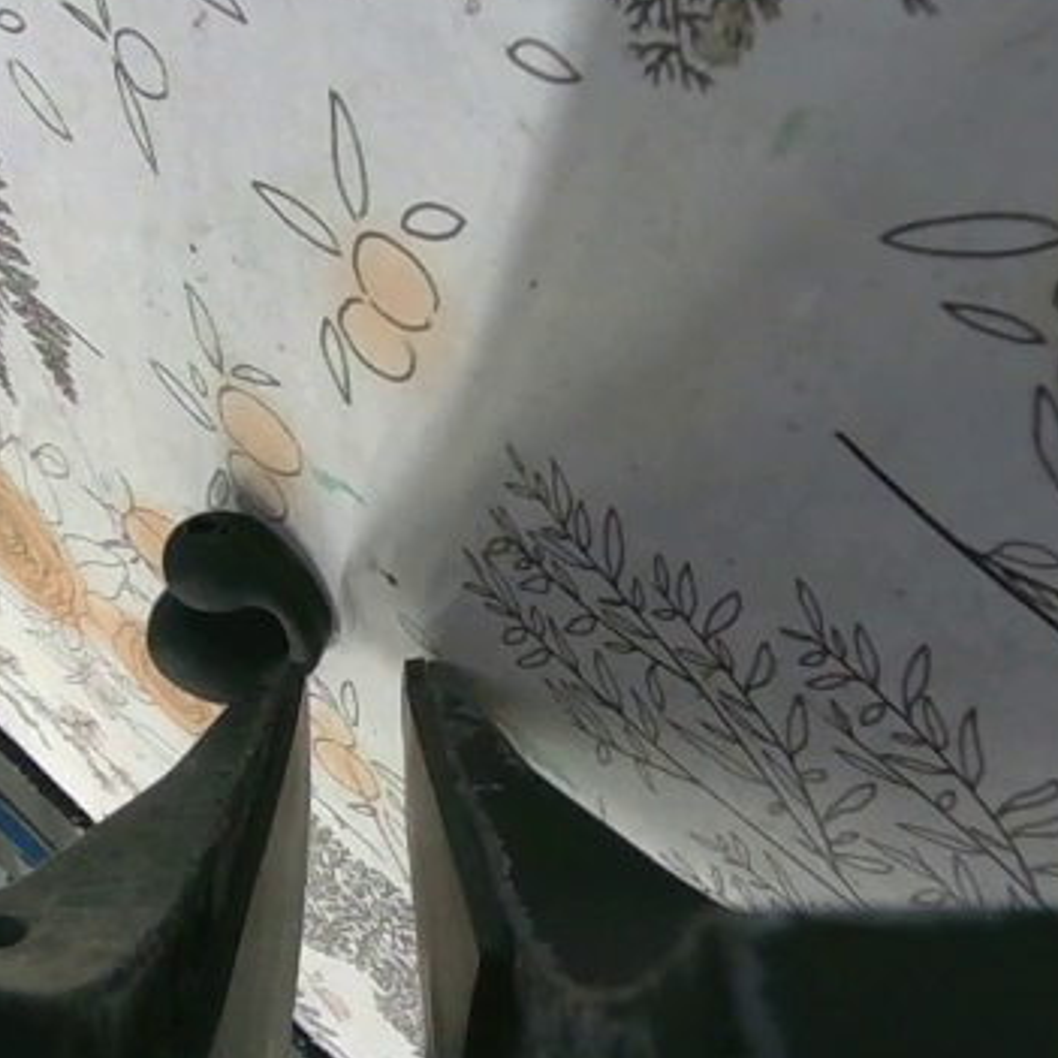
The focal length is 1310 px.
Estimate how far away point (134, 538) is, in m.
0.188
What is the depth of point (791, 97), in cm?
7.6
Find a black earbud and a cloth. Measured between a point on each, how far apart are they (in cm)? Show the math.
Black earbud: pixel (242, 616), depth ≈ 15.7 cm
Cloth: pixel (845, 236), depth ≈ 7.8 cm
Offset across the image ≈ 5.2 cm
Depth offset = 15.7 - 7.8 = 7.9 cm
Total distance = √(offset across the image² + depth offset²) = √(5.2² + 7.9²) = 9.5 cm
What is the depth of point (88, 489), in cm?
19.0
